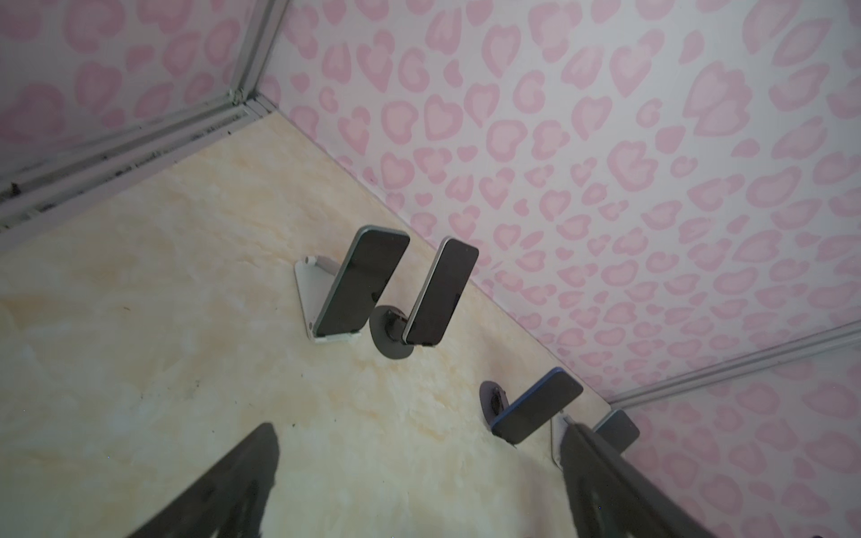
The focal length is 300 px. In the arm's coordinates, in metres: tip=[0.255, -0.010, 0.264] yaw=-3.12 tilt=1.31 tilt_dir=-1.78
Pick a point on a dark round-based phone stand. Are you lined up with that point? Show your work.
Dark round-based phone stand: pixel (387, 322)
Where the gripper would land if lowered straight down: (199, 525)
Error right in the image ≈ 0.153 m
Error up in the image ≈ 0.236 m
Image right, in the arm's axes = (cos(yaw), sin(yaw)) = (cos(-3.12), sin(-3.12)) = (-1.000, -0.022)
Image up, in the arm's axes = (-sin(yaw), cos(yaw)) = (0.022, -1.000)
Move = error right × image right + error up × image up = 0.153 × (-1.000, -0.022) + 0.236 × (0.022, -1.000) = (-0.148, -0.239) m
Target = tip + move = (0.255, -0.010) + (-0.148, -0.239) = (0.107, -0.249) m
Length of the move = √((-0.148)² + (-0.239)²) = 0.281 m
Lined up (within 0.02 m)? 0.281 ≥ 0.02, so no
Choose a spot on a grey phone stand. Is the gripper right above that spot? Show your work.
Grey phone stand: pixel (318, 267)
Where the gripper would land if lowered straight down: (199, 525)
Error right in the image ≈ 0.029 m
Error up in the image ≈ 0.262 m
Image right, in the arm's axes = (cos(yaw), sin(yaw)) = (cos(-3.12), sin(-3.12)) = (-1.000, -0.022)
Image up, in the arm's axes = (-sin(yaw), cos(yaw)) = (0.022, -1.000)
Move = error right × image right + error up × image up = 0.029 × (-1.000, -0.022) + 0.262 × (0.022, -1.000) = (-0.023, -0.263) m
Target = tip + move = (0.255, -0.010) + (-0.023, -0.263) = (0.232, -0.273) m
Length of the move = √((-0.023)² + (-0.263)²) = 0.264 m
Lined up (within 0.02 m)? 0.264 ≥ 0.02, so no
